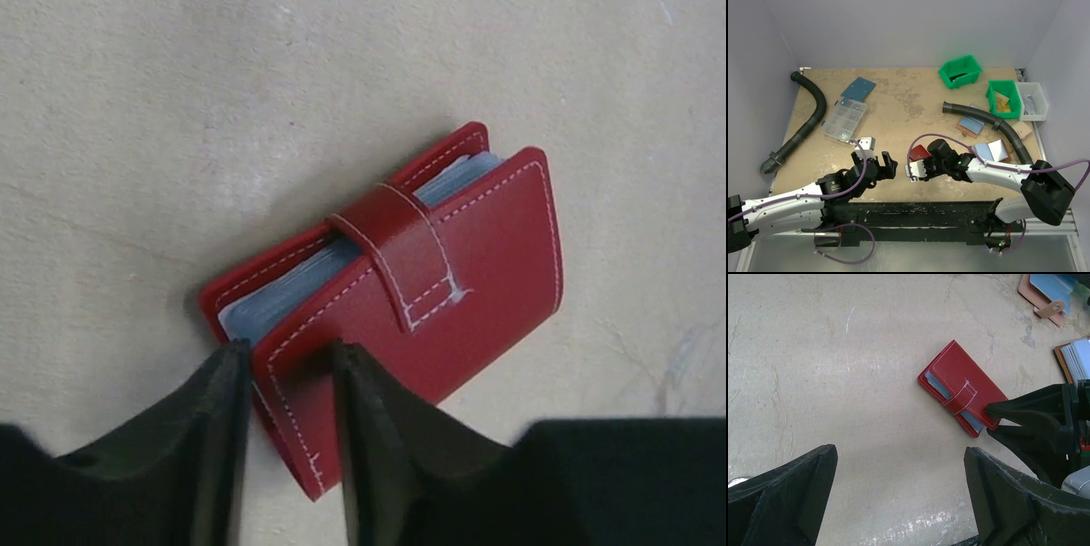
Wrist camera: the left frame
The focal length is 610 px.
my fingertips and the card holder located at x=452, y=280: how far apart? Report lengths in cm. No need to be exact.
Approx. 5 cm

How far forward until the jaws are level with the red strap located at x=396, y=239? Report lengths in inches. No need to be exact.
Approx. 1 in

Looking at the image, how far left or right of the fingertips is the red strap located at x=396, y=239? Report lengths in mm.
28 mm right

